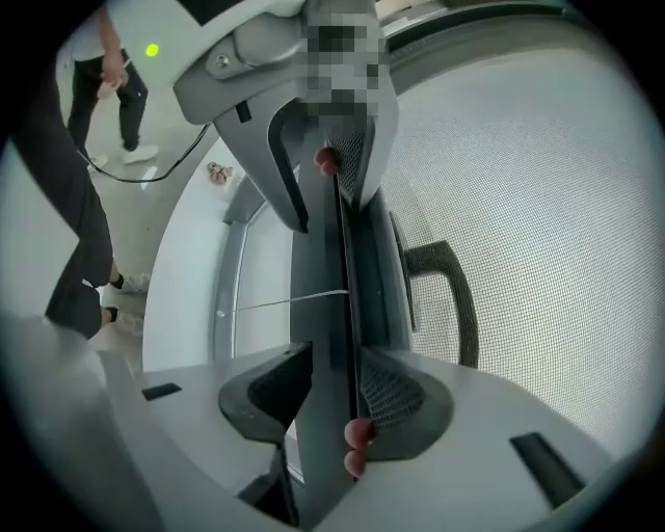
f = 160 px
the point at (221, 343) vs the bar at (322, 301) closest	the bar at (322, 301)
the point at (327, 239) vs the point at (278, 205) closest	the point at (278, 205)
the point at (228, 201) vs the point at (365, 272) closest	the point at (365, 272)
